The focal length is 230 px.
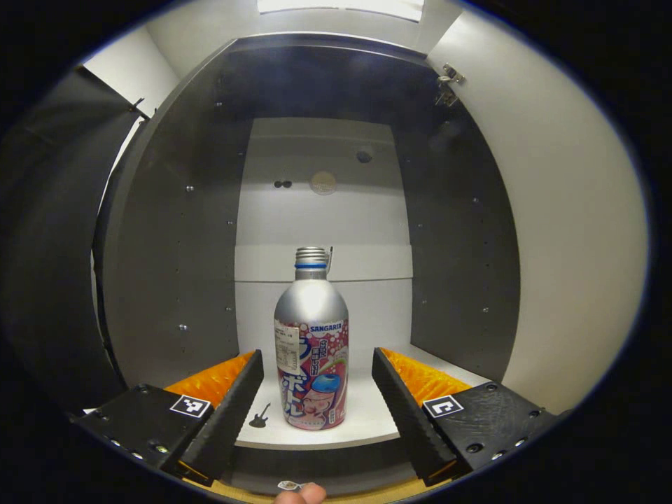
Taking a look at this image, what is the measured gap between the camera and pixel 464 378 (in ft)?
0.717

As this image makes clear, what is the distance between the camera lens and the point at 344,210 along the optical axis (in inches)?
16.79

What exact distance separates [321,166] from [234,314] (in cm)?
37.2

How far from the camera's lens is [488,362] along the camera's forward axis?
0.196 m

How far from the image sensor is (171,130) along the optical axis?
0.140 meters

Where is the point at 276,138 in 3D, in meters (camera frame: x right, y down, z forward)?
(-0.131, -0.293, 0.438)

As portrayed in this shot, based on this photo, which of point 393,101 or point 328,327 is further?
point 393,101

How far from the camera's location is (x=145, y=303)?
0.411ft

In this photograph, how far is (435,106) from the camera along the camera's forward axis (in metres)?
0.277

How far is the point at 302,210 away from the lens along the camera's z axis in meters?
0.413

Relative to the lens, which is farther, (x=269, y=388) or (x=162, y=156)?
(x=269, y=388)

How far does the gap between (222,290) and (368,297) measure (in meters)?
0.253

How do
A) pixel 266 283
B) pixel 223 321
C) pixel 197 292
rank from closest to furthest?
pixel 197 292 → pixel 223 321 → pixel 266 283

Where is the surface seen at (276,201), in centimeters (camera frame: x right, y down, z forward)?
(-11.4, -11.1, 40.8)

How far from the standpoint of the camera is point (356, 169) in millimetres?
451

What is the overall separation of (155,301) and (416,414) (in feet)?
0.668

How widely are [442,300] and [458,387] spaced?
25.7 cm
